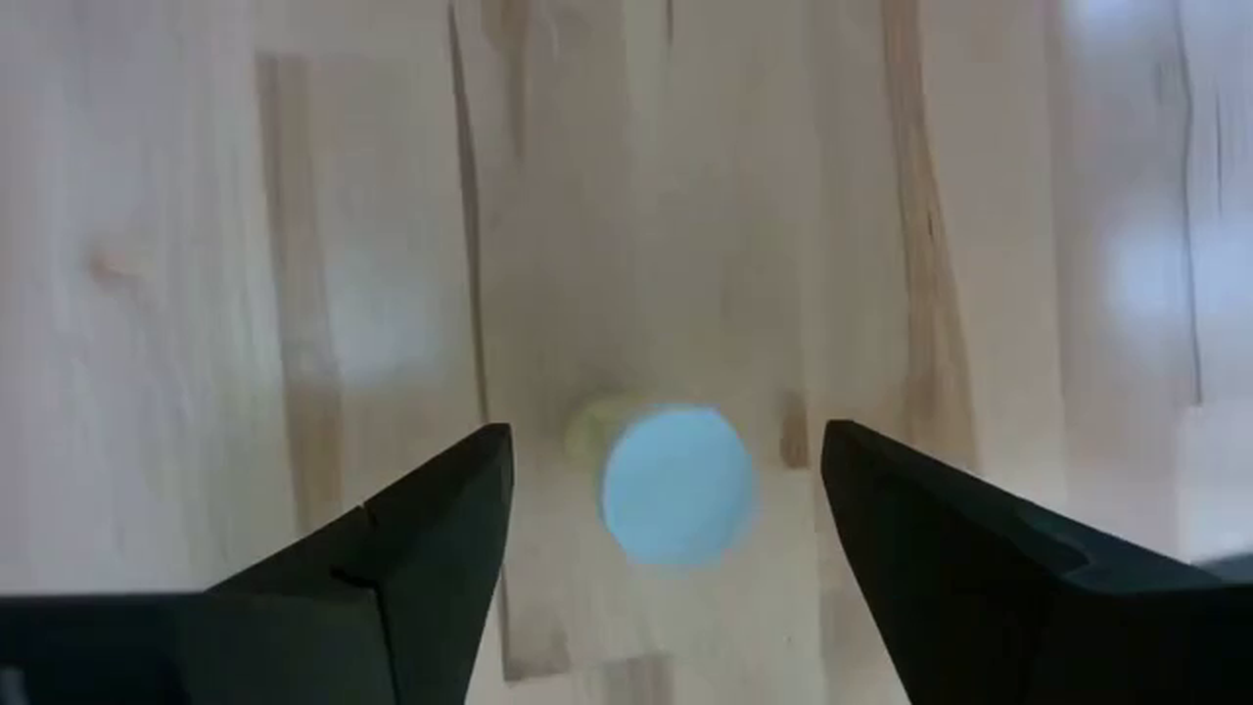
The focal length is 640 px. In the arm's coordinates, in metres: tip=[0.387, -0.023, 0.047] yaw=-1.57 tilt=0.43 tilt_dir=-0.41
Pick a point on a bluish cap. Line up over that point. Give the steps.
Bluish cap: pixel (676, 482)
Spot straight below the gripper: (683, 457)
Gap right in the picture ≈ -0.002 m
Gap up in the picture ≈ -0.003 m
Picture right, in the arm's axes = (cos(yaw), sin(yaw)) = (cos(-1.57), sin(-1.57)) = (0.001, -1.000)
Picture up, in the arm's axes = (-sin(yaw), cos(yaw)) = (1.000, 0.001)
Move = gap right · picture right + gap up · picture up = -0.002 · (0.001, -1.000) + (-0.003) · (1.000, 0.001) = (-0.003, 0.002) m
New position = tip + move = (0.387, -0.023) + (-0.003, 0.002) = (0.384, -0.021) m
Distance to move = √((-0.003)² + 0.002²) = 0.004 m
Already lined up (within 0.02 m)? 0.004 < 0.02, so yes
